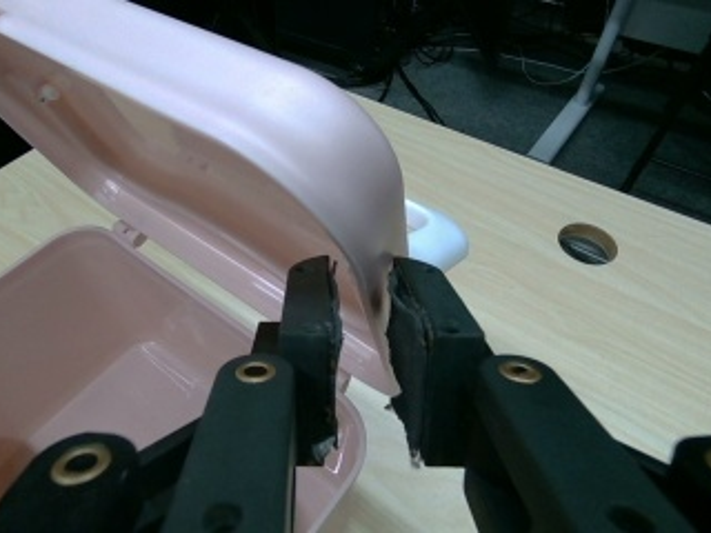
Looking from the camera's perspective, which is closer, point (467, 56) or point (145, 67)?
point (145, 67)

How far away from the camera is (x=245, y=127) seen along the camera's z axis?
80 mm

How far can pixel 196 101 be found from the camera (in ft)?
0.27

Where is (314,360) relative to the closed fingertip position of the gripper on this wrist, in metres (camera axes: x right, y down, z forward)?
(-0.007, 0.008, -0.037)

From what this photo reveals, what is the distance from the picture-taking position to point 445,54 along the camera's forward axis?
1.84 m

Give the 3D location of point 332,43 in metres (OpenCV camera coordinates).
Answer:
(-0.083, -0.769, 1.656)

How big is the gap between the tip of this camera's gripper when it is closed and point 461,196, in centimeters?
38.6

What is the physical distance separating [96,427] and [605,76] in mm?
1939

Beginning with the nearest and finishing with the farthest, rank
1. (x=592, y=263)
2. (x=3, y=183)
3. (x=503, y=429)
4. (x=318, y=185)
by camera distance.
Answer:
(x=503, y=429) < (x=318, y=185) < (x=592, y=263) < (x=3, y=183)

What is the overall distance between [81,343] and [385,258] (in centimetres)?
29.1

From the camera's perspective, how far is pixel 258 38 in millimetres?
1625

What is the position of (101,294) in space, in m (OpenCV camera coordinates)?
(-0.167, 0.018, 0.305)

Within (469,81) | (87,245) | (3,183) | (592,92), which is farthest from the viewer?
(469,81)

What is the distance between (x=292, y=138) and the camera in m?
0.08

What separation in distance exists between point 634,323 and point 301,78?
389 millimetres

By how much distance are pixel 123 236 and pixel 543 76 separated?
1.80m

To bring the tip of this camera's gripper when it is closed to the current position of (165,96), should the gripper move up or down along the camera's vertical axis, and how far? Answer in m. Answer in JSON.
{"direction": "up", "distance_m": 0.037}

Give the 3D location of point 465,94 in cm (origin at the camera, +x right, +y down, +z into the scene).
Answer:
(37.4, -59.2, 168.8)

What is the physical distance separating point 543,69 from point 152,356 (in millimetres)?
1813

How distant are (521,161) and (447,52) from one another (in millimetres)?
1517

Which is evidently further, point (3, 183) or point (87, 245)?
point (3, 183)

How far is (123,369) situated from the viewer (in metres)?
0.35

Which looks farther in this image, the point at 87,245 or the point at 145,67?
the point at 87,245

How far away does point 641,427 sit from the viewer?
340mm

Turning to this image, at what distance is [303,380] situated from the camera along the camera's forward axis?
0.08 meters

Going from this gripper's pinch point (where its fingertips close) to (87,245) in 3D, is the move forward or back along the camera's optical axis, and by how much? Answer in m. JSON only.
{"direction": "forward", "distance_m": 0.164}

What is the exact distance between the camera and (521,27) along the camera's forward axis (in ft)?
6.38
